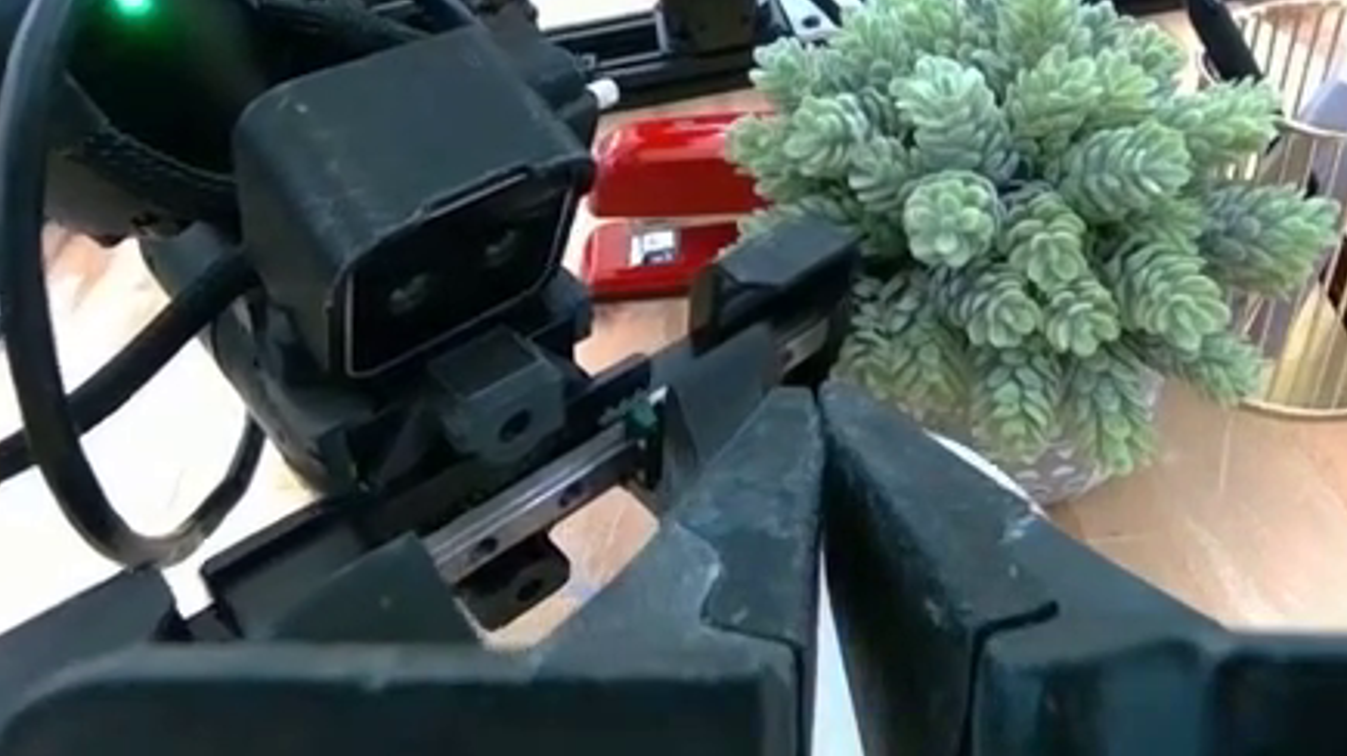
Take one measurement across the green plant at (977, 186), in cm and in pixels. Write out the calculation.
Physical size ≈ 12.6 cm
Endpoints: (761, 65), (1236, 331)
Apparent size = √((1236 − 761)² + (331 − 65)²) = 544 px
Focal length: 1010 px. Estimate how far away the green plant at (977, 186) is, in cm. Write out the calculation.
Distance from the camera = focal length × physical size / apparent size = 1010 × 12.6 / 544 = 23.4 cm
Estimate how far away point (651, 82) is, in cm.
50.6
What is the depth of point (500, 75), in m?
0.163
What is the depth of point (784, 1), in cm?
50.4
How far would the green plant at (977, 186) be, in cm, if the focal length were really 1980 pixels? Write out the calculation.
Distance from the camera = focal length × physical size / apparent size = 1980 × 12.6 / 544 = 45.9 cm
